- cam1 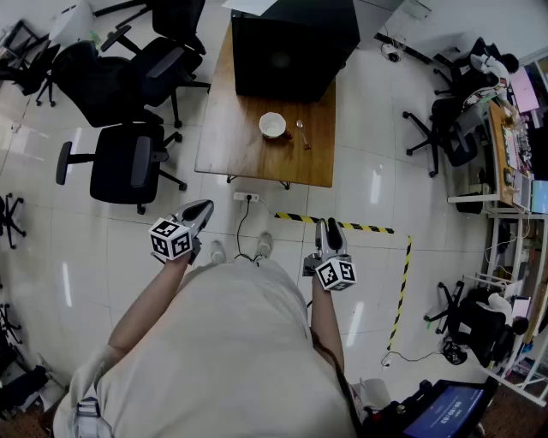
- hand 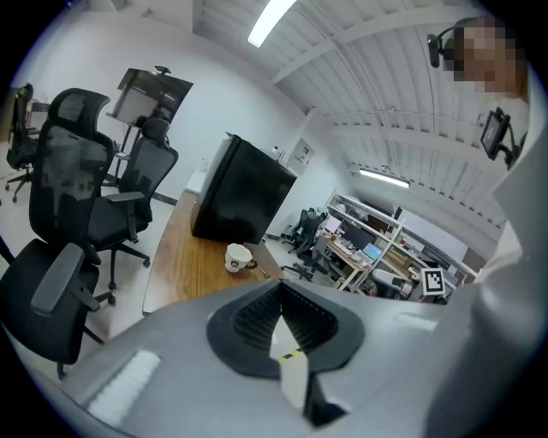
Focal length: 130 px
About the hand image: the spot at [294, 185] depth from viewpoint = 2.64 m
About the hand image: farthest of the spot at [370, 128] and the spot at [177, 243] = The spot at [370, 128]
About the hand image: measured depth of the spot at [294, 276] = 2.03 m
